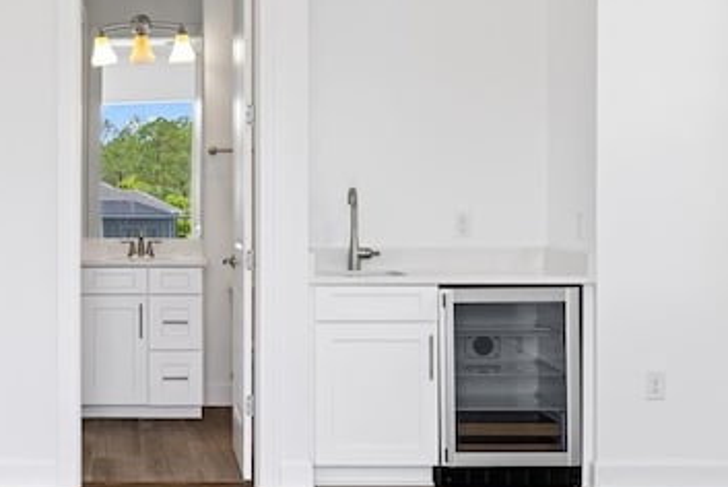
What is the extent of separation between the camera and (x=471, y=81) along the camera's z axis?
19.9 feet

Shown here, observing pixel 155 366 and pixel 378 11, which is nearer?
pixel 378 11

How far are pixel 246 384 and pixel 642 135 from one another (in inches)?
73.6

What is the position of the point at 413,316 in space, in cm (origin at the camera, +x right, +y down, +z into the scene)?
(20, 29, 550)

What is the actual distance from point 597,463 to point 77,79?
2.53 meters

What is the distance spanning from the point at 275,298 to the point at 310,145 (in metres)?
0.83

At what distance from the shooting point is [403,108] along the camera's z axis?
6.06m

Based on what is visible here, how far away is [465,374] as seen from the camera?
555 centimetres

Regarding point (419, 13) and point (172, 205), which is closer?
point (419, 13)

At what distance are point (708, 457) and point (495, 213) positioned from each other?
4.52 feet

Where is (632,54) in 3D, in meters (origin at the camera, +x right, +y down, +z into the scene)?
(1.04, -0.74, 5.41)

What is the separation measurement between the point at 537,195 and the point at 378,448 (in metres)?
1.38

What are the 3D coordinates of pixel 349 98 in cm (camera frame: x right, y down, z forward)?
(-6, -64, 603)

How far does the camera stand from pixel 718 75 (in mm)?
5447

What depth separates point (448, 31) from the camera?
6.05 meters

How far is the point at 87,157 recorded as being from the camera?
7.57 meters

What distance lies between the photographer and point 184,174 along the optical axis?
7597mm

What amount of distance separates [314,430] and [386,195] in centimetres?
114

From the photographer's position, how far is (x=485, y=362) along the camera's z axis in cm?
557

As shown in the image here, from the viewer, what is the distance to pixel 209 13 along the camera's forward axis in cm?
752

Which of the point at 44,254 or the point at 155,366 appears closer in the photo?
the point at 44,254
